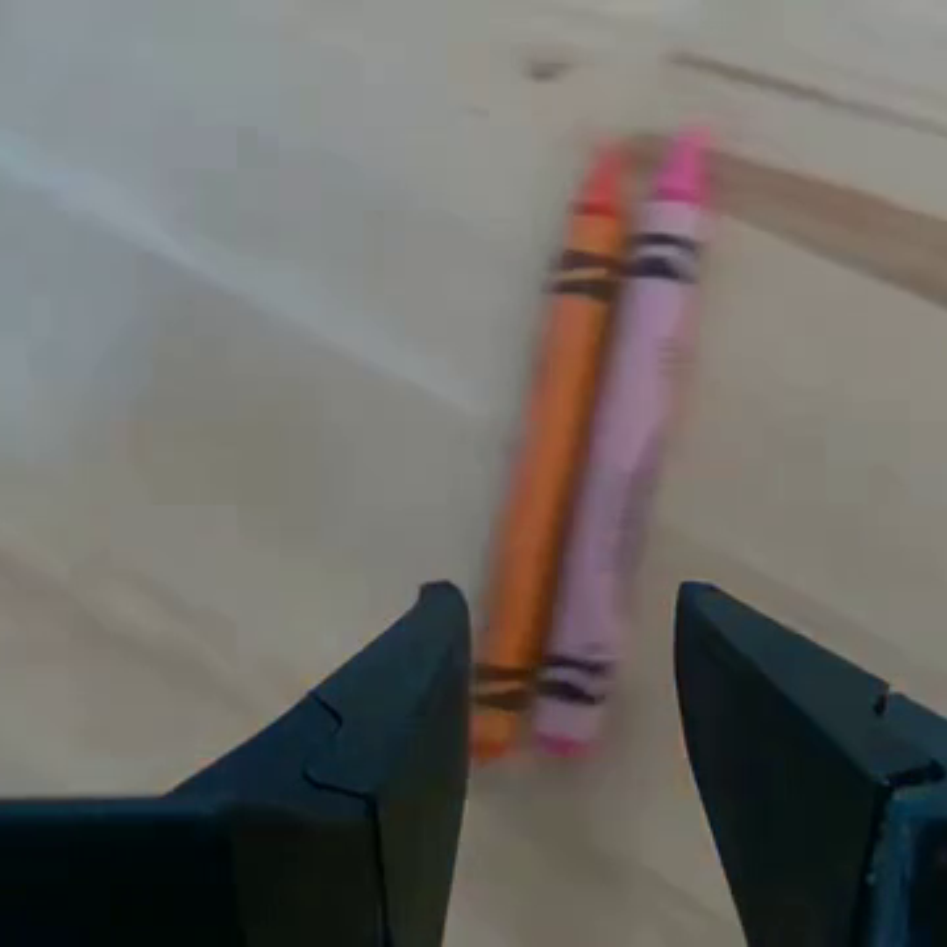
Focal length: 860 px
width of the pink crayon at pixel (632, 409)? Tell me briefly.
roughly 1.0cm
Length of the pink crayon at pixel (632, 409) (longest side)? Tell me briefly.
Looks like 9.5cm.
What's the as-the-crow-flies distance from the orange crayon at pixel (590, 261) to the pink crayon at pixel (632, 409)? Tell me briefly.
Around 2.3cm, point to point.
